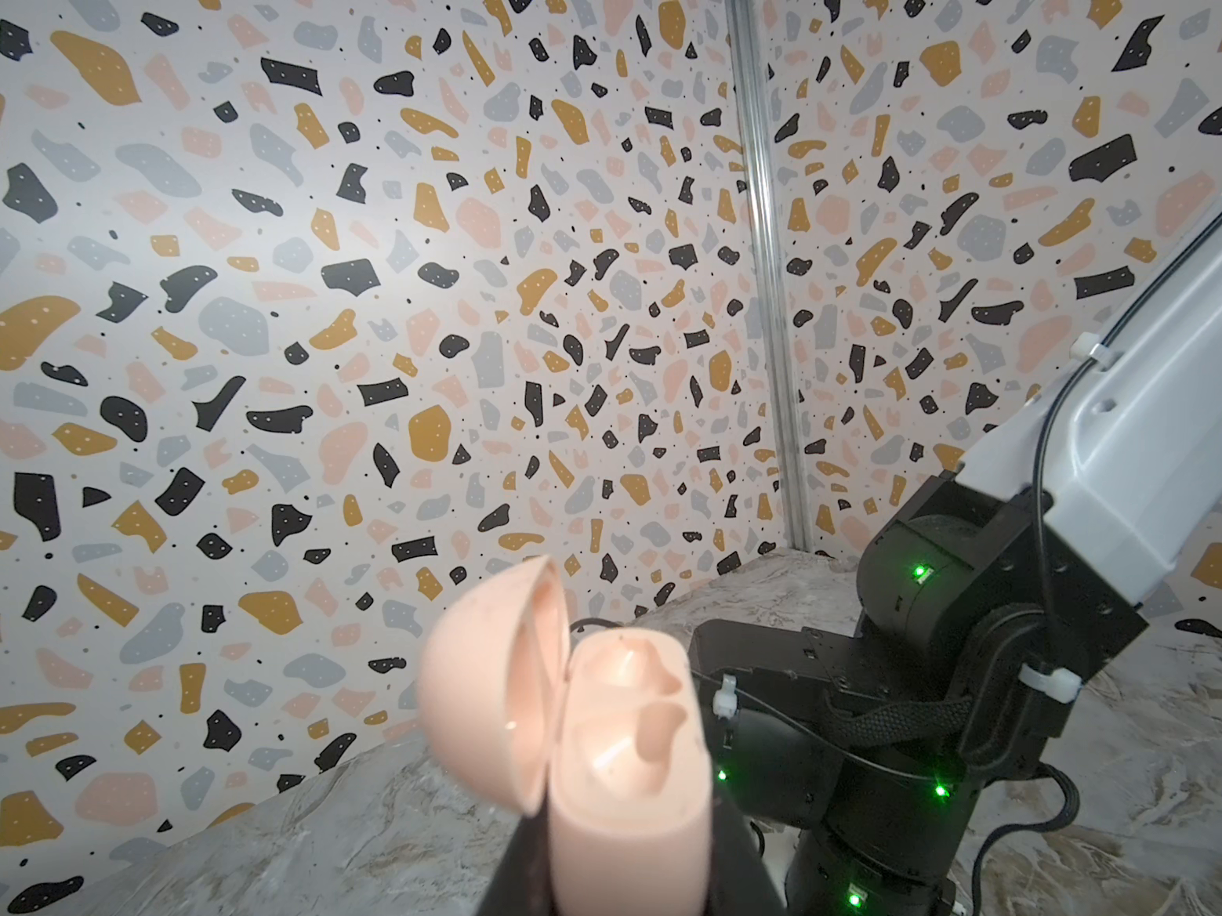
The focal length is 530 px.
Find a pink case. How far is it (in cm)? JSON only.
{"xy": [633, 827], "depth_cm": 5.9}
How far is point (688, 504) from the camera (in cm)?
90.5
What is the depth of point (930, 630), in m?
0.190
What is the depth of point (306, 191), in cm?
56.4
